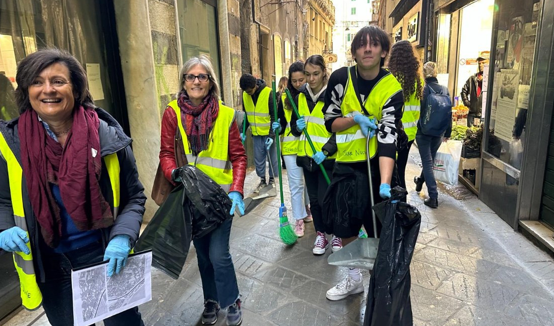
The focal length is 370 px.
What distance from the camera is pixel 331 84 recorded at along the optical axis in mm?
2735

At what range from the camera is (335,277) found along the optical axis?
3.34 meters

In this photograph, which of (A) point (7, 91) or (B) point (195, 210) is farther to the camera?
(A) point (7, 91)

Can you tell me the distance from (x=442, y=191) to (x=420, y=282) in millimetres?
2849

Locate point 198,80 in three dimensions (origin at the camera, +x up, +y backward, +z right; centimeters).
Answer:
(55, -247, -52)

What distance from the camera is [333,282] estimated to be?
325cm

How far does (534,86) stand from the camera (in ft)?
12.3

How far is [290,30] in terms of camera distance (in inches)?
648

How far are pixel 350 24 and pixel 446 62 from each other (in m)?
56.9

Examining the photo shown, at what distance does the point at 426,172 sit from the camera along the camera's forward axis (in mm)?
5015

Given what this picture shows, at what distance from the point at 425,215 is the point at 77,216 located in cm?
420

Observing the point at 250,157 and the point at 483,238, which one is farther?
the point at 250,157

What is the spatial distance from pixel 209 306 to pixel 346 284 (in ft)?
3.61

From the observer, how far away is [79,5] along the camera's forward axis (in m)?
3.89

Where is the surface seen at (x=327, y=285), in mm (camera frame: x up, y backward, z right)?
(-1062, -3219, 438)

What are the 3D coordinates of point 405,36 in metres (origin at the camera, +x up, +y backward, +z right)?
(4.27, -12.59, 4.36)

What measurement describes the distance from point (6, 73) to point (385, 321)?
10.8 ft

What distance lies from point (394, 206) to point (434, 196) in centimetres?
333

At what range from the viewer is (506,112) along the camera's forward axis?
14.5ft

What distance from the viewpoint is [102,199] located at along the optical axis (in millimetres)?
1746

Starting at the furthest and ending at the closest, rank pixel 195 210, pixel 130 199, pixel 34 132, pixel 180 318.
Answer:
pixel 180 318
pixel 195 210
pixel 130 199
pixel 34 132

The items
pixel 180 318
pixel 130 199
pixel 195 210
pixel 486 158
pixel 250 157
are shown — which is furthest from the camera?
pixel 250 157
